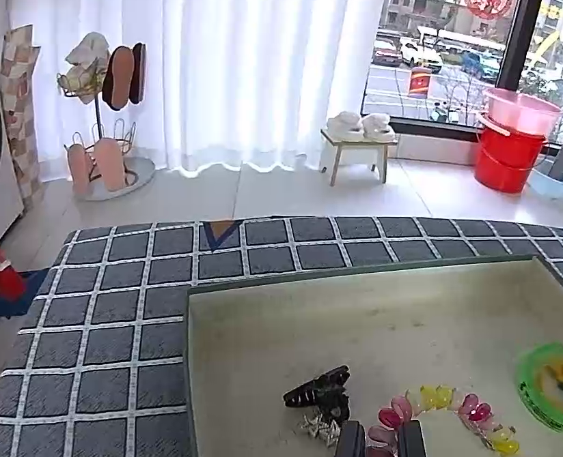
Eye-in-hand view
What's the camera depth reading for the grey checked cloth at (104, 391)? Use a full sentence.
Relative to the camera, the grey checked cloth at (104, 391) sits at a depth of 24.4 cm.
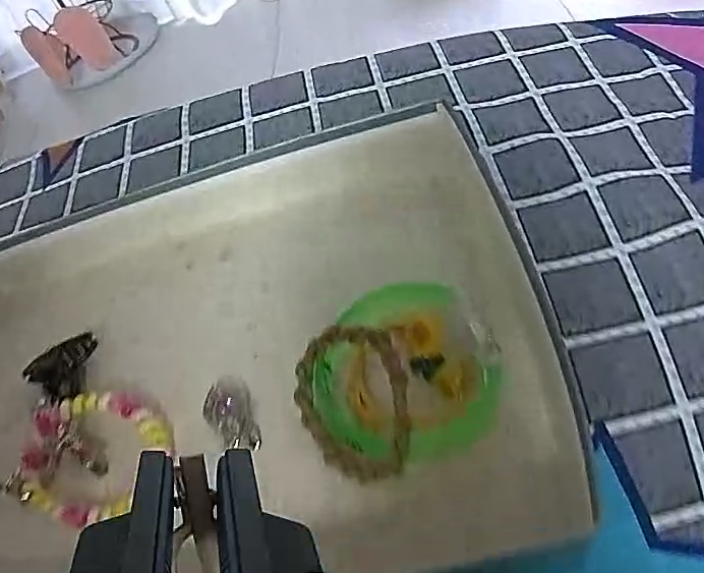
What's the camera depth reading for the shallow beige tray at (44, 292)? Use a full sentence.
Relative to the camera, the shallow beige tray at (44, 292) sits at a depth of 33.0 cm.
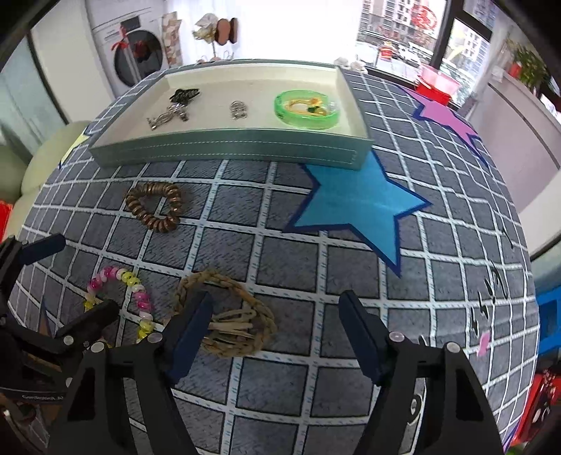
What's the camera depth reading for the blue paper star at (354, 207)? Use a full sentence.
Relative to the camera, the blue paper star at (354, 207) sits at a depth of 15.6 cm.
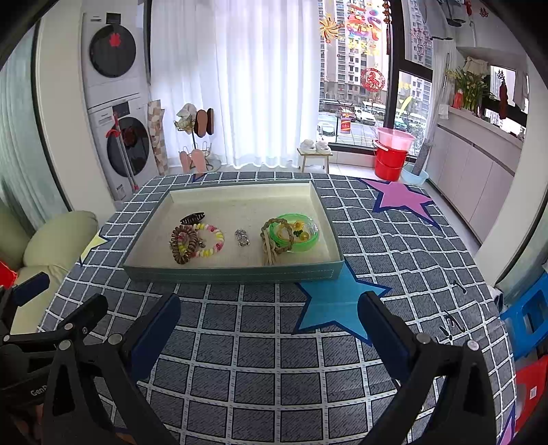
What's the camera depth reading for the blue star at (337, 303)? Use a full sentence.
Relative to the camera, the blue star at (337, 303) sits at a depth of 22.8 cm.
